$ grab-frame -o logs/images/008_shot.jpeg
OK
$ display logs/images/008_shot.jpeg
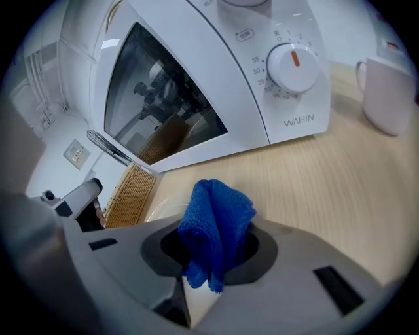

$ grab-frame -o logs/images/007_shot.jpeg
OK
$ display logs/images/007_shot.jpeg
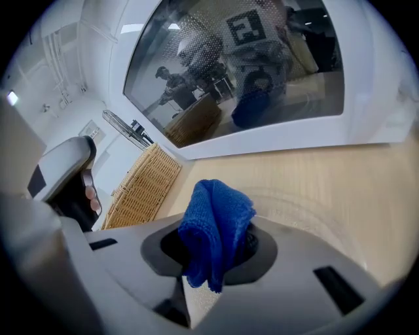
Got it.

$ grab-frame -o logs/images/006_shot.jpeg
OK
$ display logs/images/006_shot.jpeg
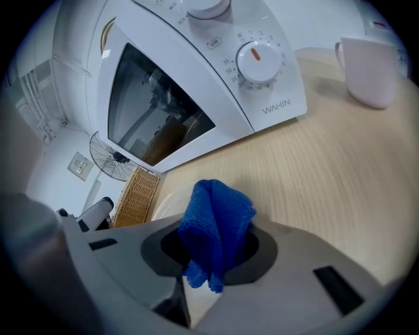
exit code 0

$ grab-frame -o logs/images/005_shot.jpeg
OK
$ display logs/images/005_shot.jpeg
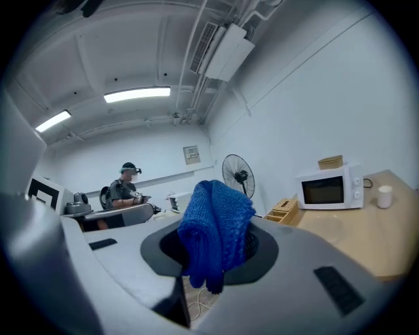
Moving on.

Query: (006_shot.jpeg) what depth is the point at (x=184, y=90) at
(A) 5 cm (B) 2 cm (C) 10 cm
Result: C
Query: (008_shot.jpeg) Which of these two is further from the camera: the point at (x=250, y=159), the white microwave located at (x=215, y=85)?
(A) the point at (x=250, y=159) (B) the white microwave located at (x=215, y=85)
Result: A
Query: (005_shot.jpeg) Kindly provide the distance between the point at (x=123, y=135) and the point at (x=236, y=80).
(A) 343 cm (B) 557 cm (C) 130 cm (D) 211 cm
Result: A
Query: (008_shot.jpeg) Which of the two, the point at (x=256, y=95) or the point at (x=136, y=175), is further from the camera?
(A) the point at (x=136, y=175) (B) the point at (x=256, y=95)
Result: A
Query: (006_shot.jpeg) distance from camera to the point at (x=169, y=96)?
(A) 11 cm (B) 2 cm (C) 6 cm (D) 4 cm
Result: A
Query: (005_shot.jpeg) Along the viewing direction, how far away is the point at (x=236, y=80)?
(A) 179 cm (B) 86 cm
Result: A
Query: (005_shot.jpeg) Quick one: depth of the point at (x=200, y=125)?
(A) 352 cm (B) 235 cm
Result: A
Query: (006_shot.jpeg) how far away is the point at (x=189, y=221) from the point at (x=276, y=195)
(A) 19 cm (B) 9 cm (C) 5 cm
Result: B
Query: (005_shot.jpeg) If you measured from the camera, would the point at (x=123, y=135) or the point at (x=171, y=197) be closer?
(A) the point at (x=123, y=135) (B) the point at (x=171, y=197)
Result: B
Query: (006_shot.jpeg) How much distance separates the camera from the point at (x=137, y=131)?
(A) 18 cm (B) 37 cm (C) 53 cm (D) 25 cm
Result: A
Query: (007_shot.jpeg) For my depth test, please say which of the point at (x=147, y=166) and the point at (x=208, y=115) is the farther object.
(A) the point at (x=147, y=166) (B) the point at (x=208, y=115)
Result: A
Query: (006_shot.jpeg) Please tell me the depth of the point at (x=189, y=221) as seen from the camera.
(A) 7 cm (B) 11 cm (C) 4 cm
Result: A
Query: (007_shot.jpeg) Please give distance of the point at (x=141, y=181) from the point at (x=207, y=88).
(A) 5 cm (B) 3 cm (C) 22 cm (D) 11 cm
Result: C
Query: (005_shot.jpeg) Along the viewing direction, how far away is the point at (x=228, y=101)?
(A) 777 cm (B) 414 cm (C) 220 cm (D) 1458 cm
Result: C
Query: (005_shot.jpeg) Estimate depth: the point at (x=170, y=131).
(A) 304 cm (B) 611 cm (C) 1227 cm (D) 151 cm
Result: A
